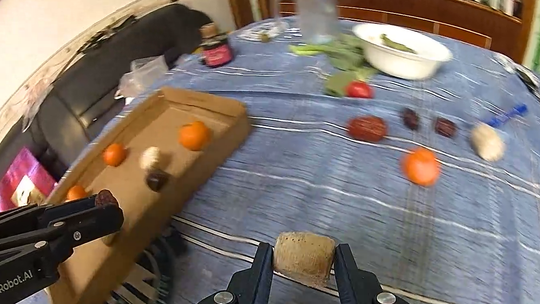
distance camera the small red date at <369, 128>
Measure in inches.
About 9.6 inches from the camera.
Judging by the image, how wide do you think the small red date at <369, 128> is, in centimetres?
Looks like 2.7 centimetres.
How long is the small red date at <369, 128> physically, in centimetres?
I'd say 4.1 centimetres.
